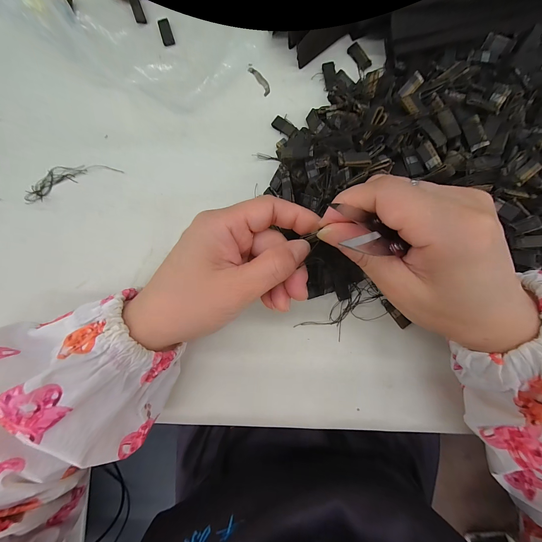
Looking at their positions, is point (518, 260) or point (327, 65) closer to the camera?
point (518, 260)

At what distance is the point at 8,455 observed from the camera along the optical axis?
124 mm

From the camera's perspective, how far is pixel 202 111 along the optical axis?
21.4cm

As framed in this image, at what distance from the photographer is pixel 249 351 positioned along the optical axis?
7.58 inches

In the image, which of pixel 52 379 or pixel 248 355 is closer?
pixel 52 379

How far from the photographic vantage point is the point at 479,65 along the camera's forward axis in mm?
200

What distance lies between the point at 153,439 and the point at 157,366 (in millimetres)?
1165

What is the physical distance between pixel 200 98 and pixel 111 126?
85mm

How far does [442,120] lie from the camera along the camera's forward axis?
0.17 metres

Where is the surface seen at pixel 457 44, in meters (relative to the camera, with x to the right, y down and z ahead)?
(0.155, -0.188, 0.198)

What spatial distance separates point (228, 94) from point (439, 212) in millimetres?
207

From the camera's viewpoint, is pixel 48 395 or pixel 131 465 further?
pixel 131 465

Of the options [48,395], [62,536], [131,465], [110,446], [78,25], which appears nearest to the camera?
[48,395]

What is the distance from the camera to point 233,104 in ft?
0.70

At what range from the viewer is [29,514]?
14.8cm

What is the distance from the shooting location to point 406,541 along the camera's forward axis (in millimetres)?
137

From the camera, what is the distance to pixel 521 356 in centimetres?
11.2

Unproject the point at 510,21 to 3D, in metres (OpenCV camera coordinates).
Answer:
(0.198, -0.206, 0.197)

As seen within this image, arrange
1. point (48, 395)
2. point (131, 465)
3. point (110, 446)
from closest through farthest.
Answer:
point (48, 395), point (110, 446), point (131, 465)

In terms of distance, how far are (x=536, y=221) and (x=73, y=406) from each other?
11.76 inches

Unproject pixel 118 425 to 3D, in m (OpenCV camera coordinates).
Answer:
(-0.090, 0.091, 0.141)

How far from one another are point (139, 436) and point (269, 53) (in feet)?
1.04

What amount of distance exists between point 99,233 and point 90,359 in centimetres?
13.0
